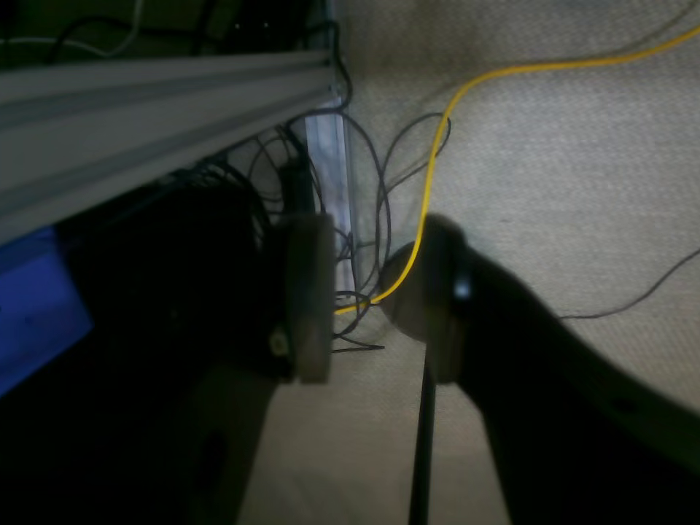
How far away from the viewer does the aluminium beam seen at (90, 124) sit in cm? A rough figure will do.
20
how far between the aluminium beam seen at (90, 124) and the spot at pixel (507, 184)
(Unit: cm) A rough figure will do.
56
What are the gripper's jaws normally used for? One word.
Grasping
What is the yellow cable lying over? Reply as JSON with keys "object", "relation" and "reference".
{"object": "yellow cable", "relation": "on", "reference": "dark round disc"}
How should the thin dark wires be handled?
Lift them gently and untangle the loops without pulling hard, so they don't snag or break.
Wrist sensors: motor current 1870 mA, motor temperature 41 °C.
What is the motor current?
The motor current is 1870 mA.
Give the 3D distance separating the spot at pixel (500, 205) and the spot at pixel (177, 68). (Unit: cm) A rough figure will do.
52
